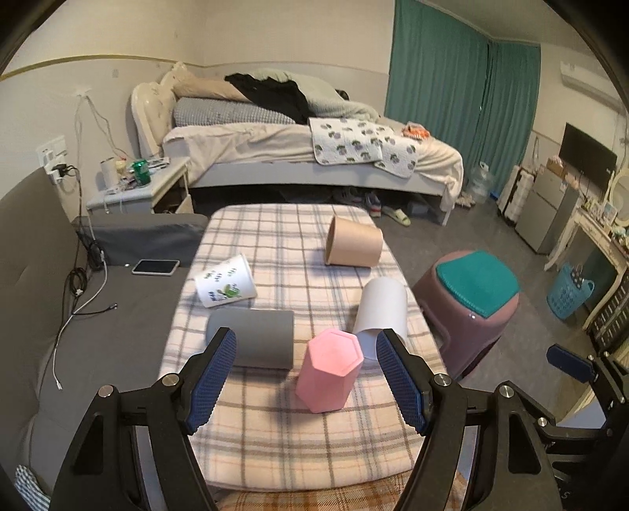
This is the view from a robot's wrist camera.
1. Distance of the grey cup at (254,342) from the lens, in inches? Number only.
9.8
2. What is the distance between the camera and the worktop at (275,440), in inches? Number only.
8.5
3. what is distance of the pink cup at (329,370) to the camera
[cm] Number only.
19.6
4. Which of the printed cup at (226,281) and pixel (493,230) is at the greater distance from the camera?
pixel (493,230)
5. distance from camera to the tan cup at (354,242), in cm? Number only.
39.6
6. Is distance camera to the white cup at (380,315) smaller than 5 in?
no
